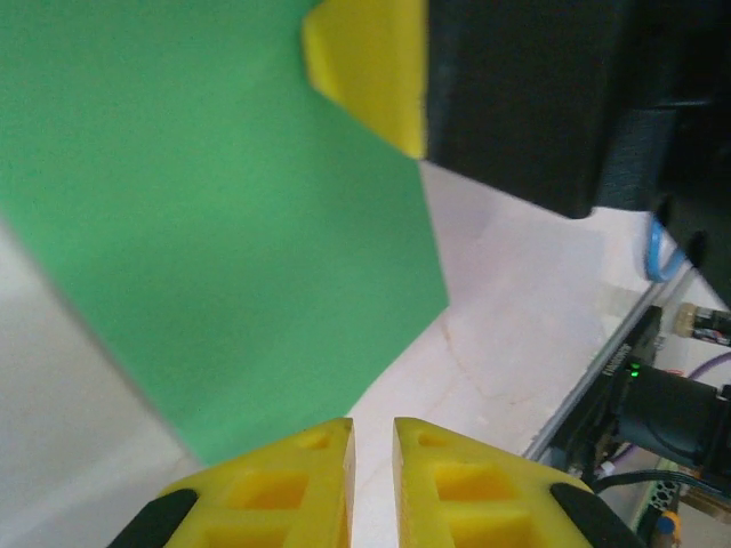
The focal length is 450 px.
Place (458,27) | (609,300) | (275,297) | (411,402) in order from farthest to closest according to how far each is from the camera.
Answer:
(609,300) > (411,402) > (275,297) > (458,27)

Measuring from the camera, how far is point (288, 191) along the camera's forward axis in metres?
0.110

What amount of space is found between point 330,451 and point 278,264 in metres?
0.052

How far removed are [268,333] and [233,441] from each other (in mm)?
29

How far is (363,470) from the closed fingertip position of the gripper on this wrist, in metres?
0.073

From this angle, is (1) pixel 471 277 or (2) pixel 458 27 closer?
(2) pixel 458 27

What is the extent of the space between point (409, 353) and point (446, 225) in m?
0.047

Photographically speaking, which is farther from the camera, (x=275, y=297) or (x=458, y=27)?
(x=275, y=297)

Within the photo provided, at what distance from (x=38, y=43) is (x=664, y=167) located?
112mm

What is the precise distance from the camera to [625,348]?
36.3cm

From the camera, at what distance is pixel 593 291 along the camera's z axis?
28.7 cm

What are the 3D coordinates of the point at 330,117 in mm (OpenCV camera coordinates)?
(-9, -40, 114)

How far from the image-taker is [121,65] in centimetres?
8.0

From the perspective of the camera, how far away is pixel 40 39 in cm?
7.1

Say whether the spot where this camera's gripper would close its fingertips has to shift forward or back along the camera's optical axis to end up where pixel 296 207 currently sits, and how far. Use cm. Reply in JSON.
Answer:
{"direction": "forward", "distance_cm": 1.9}

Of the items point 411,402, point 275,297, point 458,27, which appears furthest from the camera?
point 411,402

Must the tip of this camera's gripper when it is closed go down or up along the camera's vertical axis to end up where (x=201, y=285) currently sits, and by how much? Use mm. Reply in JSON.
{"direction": "up", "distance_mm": 32}

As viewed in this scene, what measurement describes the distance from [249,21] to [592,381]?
1.091 ft

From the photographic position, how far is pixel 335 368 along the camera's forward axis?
135 millimetres

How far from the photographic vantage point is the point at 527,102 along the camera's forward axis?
3.00 inches

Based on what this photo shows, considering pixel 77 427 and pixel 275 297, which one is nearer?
pixel 77 427

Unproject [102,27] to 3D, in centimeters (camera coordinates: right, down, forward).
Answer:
(-4.5, -4.2, 7.6)

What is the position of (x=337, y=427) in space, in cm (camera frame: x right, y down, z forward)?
(-0.5, 2.9, 8.5)

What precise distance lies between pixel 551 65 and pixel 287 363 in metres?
0.092

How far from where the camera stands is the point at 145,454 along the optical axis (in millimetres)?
99

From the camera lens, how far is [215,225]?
0.099m

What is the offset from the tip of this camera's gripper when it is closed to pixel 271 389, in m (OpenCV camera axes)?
(-0.027, -0.004, 0.027)
